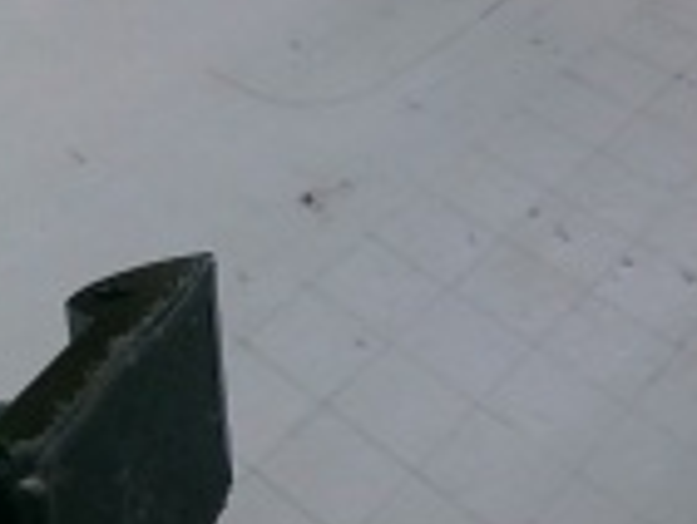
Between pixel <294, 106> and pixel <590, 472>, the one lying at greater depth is pixel <294, 106>.
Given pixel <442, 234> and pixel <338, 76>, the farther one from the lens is pixel <338, 76>.
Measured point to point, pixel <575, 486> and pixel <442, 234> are 2.7 in apart.
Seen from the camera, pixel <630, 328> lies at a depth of 8.8 in.
